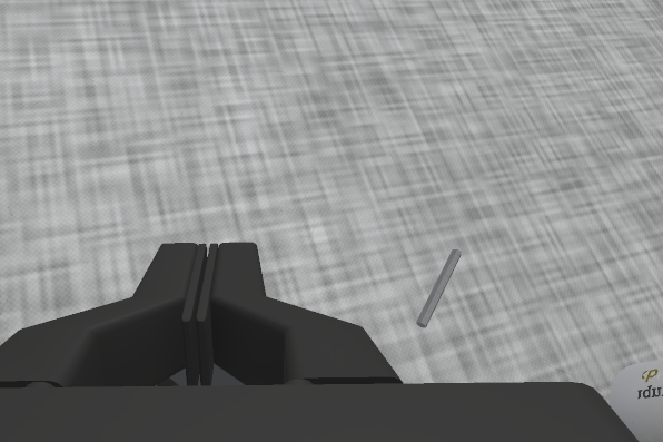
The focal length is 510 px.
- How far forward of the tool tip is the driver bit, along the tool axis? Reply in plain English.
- Counting only the direction the gripper points, the driver bit is ahead of the jaw tips by 9.2 centimeters.
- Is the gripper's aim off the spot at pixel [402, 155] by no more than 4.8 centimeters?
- No
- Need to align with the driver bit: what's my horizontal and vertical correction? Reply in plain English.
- For the TCP to aim directly at the driver bit, the required in-plane correction is 9.3 centimeters to the right and 6.5 centimeters down.
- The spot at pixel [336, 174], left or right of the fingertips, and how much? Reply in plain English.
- The lateral offset of the spot at pixel [336, 174] from the gripper fingertips is 5.0 centimeters to the right.
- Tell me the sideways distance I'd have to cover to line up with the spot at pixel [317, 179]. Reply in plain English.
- The horizontal offset in the image from the tool tip to the spot at pixel [317, 179] is 4.0 centimeters to the right.
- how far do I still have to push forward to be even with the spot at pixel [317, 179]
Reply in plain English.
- The axial distance from the jaws to the spot at pixel [317, 179] is 12.7 centimeters.
